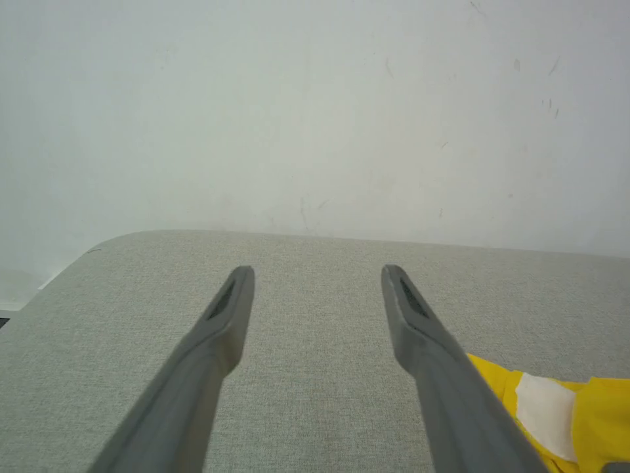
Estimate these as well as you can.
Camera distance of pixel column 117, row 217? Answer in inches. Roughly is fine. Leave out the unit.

25

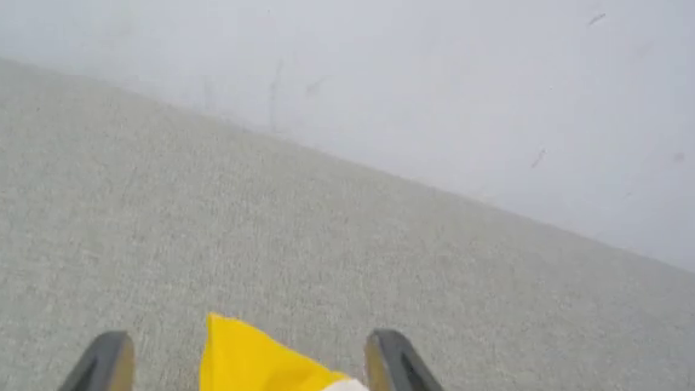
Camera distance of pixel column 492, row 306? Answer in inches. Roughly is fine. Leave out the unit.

13

